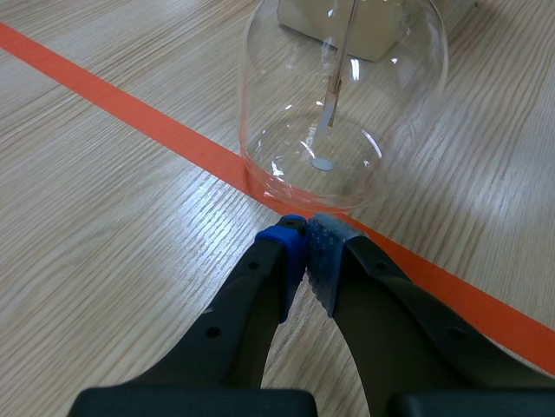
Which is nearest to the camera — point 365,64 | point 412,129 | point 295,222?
point 295,222

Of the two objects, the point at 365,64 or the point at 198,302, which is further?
the point at 365,64

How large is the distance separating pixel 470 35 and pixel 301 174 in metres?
0.219

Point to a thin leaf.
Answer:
[334,99]

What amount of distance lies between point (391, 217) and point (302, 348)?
84 mm

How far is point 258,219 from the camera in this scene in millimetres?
178

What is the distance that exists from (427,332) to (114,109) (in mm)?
222

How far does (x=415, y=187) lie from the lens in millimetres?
195

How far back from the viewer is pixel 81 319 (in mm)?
146

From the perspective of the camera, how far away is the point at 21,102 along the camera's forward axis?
0.710ft

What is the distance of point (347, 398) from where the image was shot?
5.30 inches

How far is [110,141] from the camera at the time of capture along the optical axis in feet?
0.664

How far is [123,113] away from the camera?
0.215 metres

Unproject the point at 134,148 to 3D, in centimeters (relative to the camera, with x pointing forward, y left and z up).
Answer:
(20.0, 8.6, 4.0)

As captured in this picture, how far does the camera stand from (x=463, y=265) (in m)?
0.169

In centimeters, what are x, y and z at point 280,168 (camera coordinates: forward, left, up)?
(19.6, 0.0, 2.7)

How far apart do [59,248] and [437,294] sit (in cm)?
18.2

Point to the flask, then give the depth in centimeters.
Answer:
(374, 131), 21.7 centimeters

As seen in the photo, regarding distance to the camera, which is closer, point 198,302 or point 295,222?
point 295,222
